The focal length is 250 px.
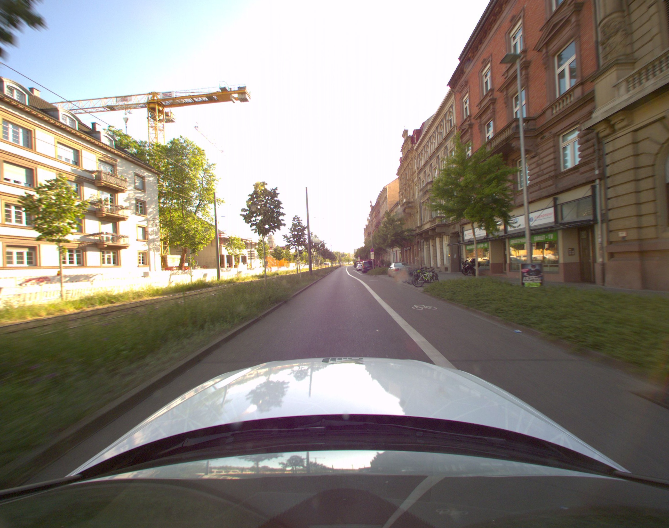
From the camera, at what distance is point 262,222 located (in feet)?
36.0

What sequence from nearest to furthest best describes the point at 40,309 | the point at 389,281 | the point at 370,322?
the point at 370,322
the point at 40,309
the point at 389,281

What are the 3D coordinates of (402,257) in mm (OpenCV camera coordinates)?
(11510, -888, 45543)

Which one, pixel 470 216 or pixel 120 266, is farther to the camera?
pixel 120 266

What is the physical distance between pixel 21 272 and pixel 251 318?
2560 cm

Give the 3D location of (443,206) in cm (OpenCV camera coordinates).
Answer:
(494, -266, 1192)

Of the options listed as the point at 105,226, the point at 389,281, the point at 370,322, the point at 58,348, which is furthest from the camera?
the point at 105,226

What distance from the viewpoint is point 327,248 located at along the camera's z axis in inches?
2024

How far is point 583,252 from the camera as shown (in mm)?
11974

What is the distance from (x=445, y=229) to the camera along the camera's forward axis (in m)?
23.9

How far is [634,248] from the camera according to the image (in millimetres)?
8768

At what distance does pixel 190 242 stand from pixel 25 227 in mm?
12196

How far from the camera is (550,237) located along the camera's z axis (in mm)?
12602

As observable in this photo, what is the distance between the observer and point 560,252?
12043 mm

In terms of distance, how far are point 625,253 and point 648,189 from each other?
2.24 m

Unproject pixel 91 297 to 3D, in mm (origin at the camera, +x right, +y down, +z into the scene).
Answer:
(-12613, 1751, 12733)

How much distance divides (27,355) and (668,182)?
1619 cm

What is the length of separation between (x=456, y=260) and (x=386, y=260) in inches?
1591

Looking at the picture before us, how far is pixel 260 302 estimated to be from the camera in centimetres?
801

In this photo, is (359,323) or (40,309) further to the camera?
(40,309)

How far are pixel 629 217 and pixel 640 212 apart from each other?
1.02 feet

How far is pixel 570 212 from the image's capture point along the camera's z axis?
11.9 metres
